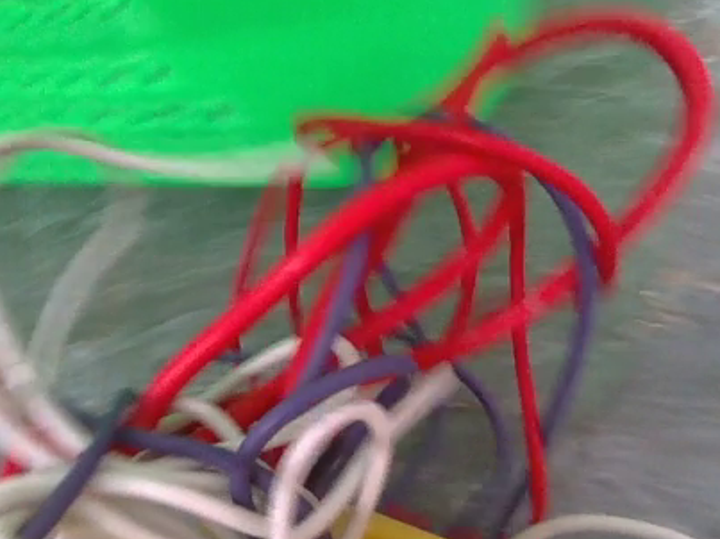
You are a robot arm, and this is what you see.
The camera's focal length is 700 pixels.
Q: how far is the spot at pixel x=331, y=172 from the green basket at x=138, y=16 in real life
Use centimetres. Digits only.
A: 5.5
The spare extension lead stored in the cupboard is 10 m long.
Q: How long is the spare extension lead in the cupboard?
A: 10 m
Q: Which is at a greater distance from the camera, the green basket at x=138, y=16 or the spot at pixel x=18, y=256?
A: spot at pixel x=18, y=256
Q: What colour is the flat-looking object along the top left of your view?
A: It is bright green.
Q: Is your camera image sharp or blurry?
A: The image is blurry, with soft edges throughout.
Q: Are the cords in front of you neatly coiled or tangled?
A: They are tangled together in a loose, messy heap.
